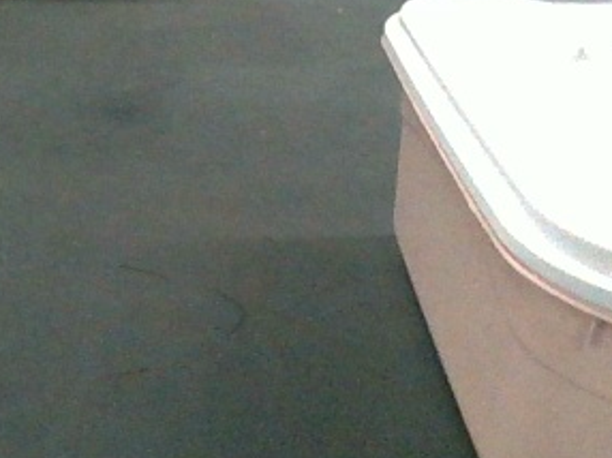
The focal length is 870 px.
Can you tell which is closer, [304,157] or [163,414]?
[163,414]

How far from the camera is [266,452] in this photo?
404 mm

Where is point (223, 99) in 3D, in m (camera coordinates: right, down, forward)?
(-0.079, -0.122, 0.817)

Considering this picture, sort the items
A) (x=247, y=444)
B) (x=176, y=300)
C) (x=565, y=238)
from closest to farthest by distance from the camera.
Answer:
(x=565, y=238), (x=247, y=444), (x=176, y=300)

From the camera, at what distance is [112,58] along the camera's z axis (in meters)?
0.900

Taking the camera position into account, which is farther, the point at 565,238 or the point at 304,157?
the point at 304,157

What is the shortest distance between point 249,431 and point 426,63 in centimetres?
20.3

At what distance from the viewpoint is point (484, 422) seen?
0.382 m

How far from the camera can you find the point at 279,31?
1.027 metres

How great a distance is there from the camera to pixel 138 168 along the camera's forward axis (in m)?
0.670

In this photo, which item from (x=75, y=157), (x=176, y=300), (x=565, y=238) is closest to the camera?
(x=565, y=238)

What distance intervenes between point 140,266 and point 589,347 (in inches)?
12.24

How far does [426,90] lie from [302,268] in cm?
17.0

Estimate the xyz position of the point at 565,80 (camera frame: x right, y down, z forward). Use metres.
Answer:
(0.117, -0.068, 0.417)

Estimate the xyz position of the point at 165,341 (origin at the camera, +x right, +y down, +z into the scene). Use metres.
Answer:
(-0.078, 0.063, 0.473)

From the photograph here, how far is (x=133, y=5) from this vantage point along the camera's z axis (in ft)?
3.606

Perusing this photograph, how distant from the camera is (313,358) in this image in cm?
47.2

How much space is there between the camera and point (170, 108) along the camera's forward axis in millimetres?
791

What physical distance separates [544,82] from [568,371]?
0.500ft

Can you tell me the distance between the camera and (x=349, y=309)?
1.700 feet

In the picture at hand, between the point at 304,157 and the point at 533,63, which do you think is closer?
the point at 533,63

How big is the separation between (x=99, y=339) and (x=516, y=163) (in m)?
0.251

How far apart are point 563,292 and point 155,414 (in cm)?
21.8
